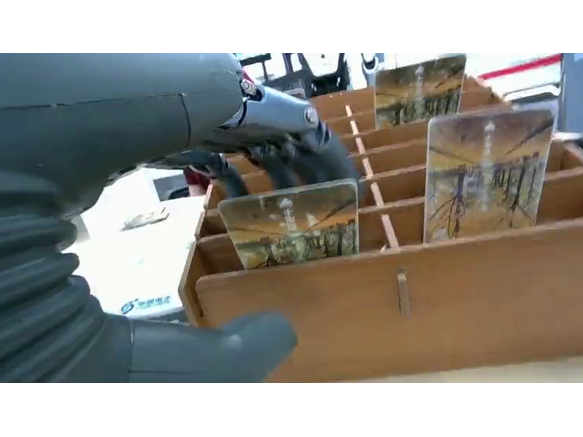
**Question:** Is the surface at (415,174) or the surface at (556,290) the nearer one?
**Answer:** The surface at (556,290)

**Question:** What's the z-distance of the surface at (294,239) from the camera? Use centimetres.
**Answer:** 12.9cm

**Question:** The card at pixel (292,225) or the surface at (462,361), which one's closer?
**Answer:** The card at pixel (292,225)

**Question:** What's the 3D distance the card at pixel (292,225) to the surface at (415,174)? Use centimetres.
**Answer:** 7.9cm

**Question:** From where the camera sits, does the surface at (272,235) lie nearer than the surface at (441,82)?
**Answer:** Yep

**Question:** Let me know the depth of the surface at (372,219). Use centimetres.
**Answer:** 14.7cm

